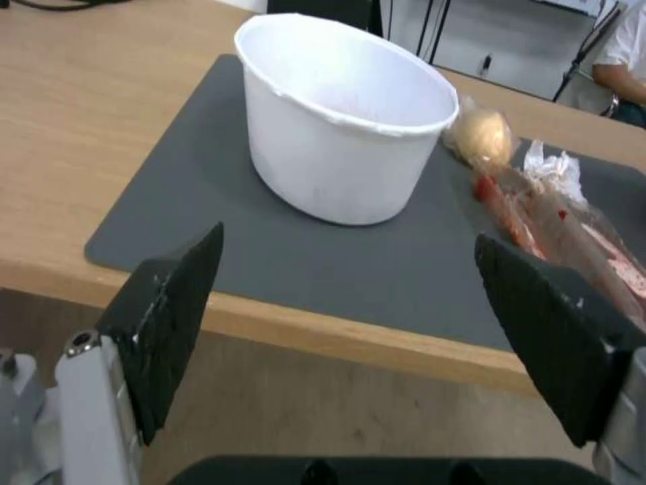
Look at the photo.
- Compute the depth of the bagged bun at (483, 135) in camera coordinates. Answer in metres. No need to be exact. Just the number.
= 0.45
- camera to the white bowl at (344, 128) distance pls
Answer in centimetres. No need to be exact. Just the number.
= 26
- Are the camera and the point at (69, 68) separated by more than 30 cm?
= yes
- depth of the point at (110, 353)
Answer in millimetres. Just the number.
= 72
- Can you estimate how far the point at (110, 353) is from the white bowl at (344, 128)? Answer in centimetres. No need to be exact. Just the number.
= 22
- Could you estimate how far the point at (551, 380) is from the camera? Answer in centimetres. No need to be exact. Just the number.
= 9
